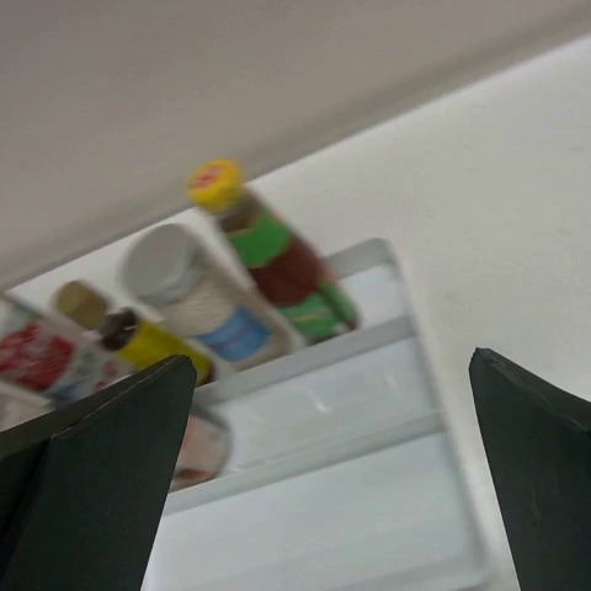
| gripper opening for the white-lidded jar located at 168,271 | 5 cm |
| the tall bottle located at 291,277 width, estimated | 4 cm |
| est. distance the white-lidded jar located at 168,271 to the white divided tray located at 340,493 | 20 cm |
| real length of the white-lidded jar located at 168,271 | 14 cm |
